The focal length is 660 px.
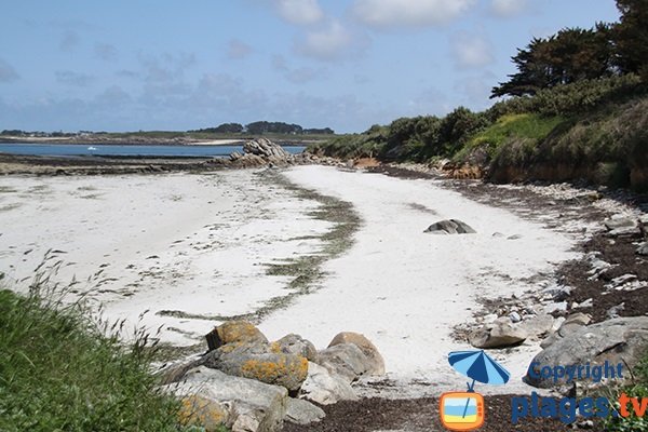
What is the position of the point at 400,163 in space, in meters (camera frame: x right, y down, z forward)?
(4.80, -3.30, 41.38)

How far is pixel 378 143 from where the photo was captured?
5138cm

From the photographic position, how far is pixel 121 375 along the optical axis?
3984 millimetres

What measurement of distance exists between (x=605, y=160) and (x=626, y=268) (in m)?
10.3

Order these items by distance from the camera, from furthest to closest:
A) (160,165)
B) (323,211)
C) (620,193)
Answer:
(160,165), (323,211), (620,193)

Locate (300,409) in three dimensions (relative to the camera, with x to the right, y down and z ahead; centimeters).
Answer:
(-18, 149, 506)

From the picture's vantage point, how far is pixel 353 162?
47.2 meters

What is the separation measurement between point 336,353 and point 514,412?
213cm

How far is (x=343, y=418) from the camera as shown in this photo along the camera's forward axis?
5125mm

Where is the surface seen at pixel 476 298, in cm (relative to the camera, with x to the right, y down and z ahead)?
(226, 122, 972)

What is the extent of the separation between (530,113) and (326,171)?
13.8 m

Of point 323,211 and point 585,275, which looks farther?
point 323,211

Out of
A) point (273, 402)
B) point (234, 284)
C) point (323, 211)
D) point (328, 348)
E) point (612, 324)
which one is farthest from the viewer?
point (323, 211)

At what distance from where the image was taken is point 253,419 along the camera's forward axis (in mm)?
4434

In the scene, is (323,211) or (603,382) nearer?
(603,382)

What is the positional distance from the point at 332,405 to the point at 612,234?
8.26 meters

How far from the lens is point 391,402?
5621 millimetres

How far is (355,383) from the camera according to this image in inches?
248

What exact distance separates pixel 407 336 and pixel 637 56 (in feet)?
64.9

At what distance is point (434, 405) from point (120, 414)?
280 cm

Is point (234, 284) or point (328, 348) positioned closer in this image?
point (328, 348)

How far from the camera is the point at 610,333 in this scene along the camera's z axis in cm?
549

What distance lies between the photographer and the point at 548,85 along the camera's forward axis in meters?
41.5
